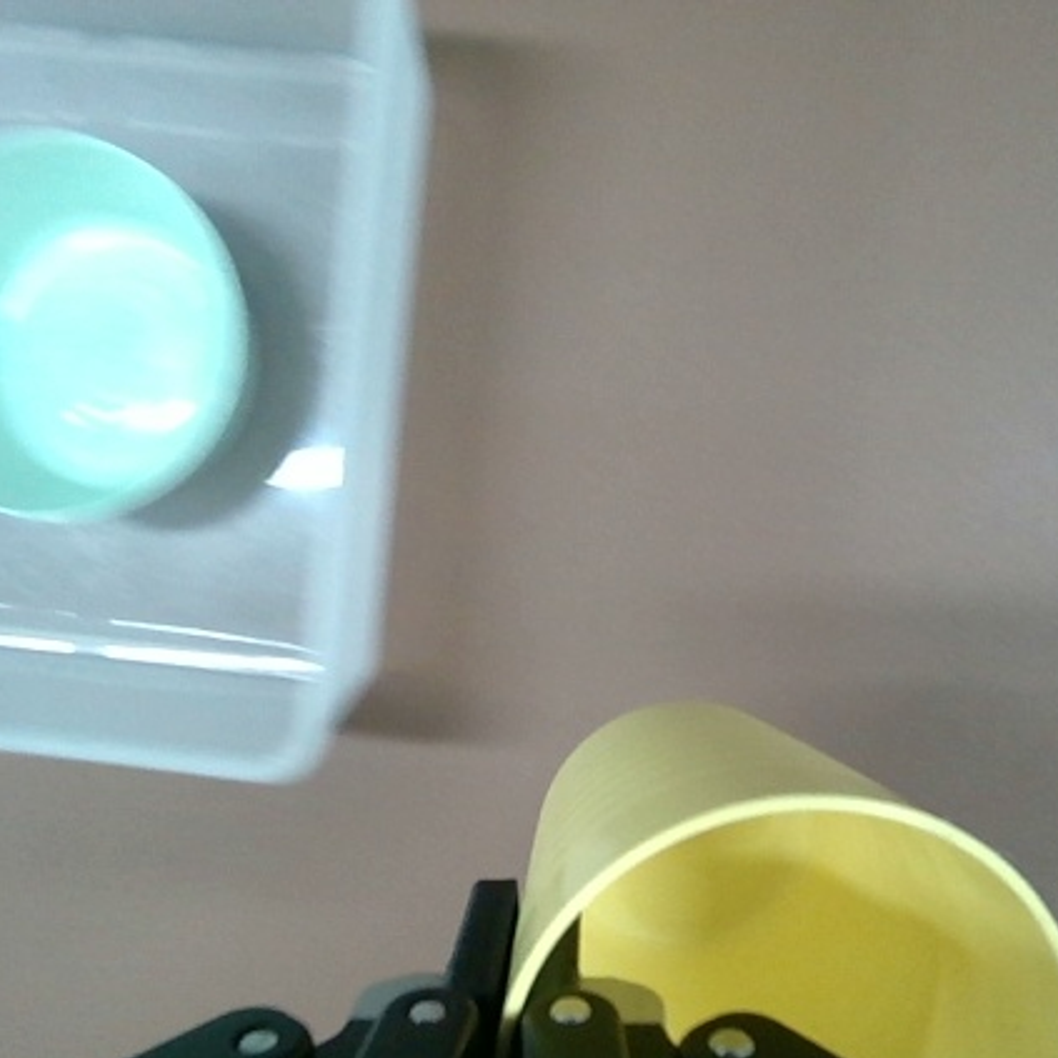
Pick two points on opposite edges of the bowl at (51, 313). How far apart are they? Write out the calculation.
Real size ≈ 12.9 cm
Opposite edges: (48, 128), (48, 518)
Size in pixels = 518 − 128 = 390 px
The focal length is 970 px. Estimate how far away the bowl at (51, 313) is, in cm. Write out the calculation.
Distance from the camera = focal length × real size ÷ size in pixels = 970 × 12.9 ÷ 390 = 32.1 cm
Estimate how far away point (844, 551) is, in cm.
34.9
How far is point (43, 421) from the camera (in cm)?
34.9
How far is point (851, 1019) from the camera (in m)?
0.179
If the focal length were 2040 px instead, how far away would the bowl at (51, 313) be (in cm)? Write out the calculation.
Distance from the camera = focal length × real size ÷ size in pixels = 2040 × 12.9 ÷ 390 = 67.5 cm
